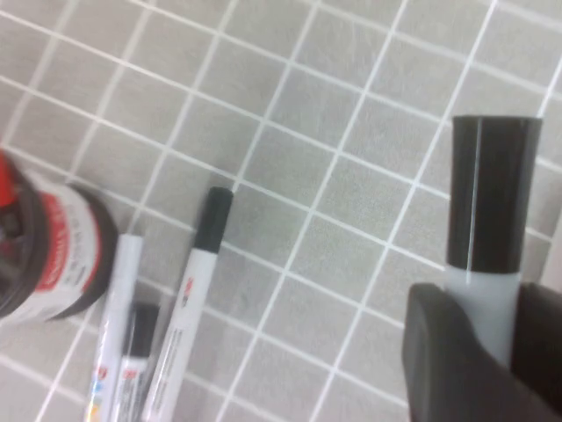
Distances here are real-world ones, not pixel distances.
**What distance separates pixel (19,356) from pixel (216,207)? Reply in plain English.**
Measured in 3D, the distance from pixel (19,356) to pixel (216,207) is 5.7 inches.

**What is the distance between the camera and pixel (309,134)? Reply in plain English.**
Measured from the camera, pixel (309,134) is 12.3 inches away.

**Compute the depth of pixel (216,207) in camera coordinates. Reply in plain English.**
In this image, the depth of pixel (216,207) is roughly 11.7 inches.

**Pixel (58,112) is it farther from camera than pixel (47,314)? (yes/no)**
Yes.

